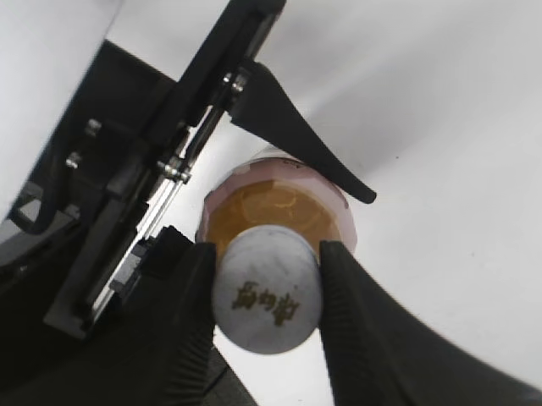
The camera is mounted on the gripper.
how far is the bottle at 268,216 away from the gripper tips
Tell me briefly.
About 3.0 cm.
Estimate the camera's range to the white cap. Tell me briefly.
The depth is 10.8 cm.
